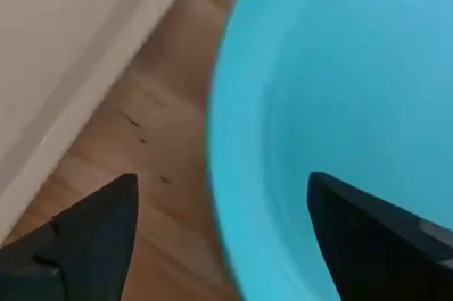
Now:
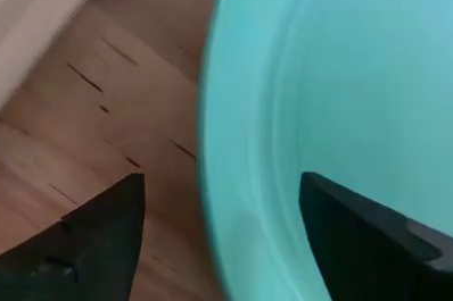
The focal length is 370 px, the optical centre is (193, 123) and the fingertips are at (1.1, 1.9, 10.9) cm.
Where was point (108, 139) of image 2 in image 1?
[146, 163]
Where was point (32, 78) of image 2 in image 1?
[94, 119]
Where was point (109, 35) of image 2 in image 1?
[144, 87]
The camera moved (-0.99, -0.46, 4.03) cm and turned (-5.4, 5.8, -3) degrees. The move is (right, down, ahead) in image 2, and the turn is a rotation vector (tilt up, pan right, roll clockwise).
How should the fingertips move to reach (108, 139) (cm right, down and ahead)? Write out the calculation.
Match in image 1: (146, 163)
Lens distortion: small
With the camera's turn undone = (146, 163) rotated by (5.4, -5.8, 3) degrees = (107, 125)
Disparity in y = 125 - 139 = -14 px
Pixels from centre = 125 - 123 = 2 px
Depth = (focal length * move down - pixels from centre * move ahead) / disparity = (370 * (-0.46) - 2 * 4.03) / (-14) = (-170.2 - 8.06) / (-14) = -178.26 / (-14) = 12.7 cm
Right of the camera = (x - centre x) * depth / focal length = (108 - 193) * 12.7 / 370 = -2.9 cm
Down from the camera = (y - centre y) * depth / focal length = (139 - 123) * 12.7 / 370 = 0.5 cm
Offset = (right, down, depth) - fingertips = (-2.9, 0.5, 12.7) - (1.1, 1.9, 10.9) = (-4.0, -1.4, 1.8) cm
Is that point where the fingertips would close? no
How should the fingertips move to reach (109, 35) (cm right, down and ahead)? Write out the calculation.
Match in image 1: (144, 87)
Lens distortion: small
With the camera's turn undone = (144, 87) rotated by (5.4, -5.8, 3) degrees = (107, 47)
Disparity in y = 47 - 35 = 12 px
Pixels from centre = 47 - 123 = -76 px
Depth = (focal length * move down - pixels from centre * move ahead) / disparity = (370 * (-0.46) - (-76) * 4.03) / 12 = (-170.2 - (-306.28)) / 12 = 136.08 / 12 = 11.3 cm
Right of the camera = (x - centre x) * depth / focal length = (109 - 193) * 11.3 / 370 = -2.6 cm
Down from the camera = (y - centre y) * depth / focal length = (35 - 123) * 11.3 / 370 = -2.7 cm
Offset = (right, down, depth) - fingertips = (-2.6, -2.7, 11.3) - (1.1, 1.9, 10.9) = (-3.7, -4.6, 0.4) cm
Is that point where the fingertips would close? no
